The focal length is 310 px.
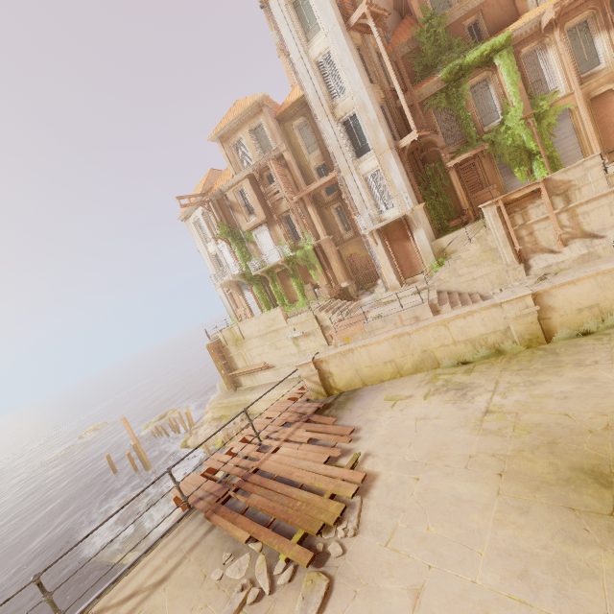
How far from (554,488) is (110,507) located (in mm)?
33075

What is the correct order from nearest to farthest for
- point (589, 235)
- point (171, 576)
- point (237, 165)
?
1. point (171, 576)
2. point (589, 235)
3. point (237, 165)

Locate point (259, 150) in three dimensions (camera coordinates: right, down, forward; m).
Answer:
(-4.06, -13.42, 26.27)

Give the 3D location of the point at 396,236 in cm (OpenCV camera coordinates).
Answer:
(598, -470, 2045)

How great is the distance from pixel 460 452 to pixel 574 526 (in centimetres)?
158

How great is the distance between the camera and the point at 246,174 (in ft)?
88.9

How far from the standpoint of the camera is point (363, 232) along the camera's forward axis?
779 inches

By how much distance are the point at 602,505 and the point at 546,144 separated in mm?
22338

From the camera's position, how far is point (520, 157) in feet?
61.7

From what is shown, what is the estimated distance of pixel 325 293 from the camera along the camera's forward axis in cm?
2517

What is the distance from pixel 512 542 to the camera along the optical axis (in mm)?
3186

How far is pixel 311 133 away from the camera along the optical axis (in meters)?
26.3

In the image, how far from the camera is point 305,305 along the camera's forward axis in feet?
89.2

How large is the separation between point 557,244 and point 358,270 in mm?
14484

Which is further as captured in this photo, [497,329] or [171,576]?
[497,329]

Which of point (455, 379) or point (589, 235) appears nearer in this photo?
point (455, 379)

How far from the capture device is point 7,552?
88.4ft

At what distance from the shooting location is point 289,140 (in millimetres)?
26578

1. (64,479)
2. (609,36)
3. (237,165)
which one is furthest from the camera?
(64,479)

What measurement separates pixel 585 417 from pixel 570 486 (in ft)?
4.14

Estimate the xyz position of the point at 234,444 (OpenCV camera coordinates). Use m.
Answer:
(-1.91, 3.63, 8.09)

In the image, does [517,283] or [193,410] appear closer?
[517,283]

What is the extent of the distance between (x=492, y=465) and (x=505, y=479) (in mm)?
268
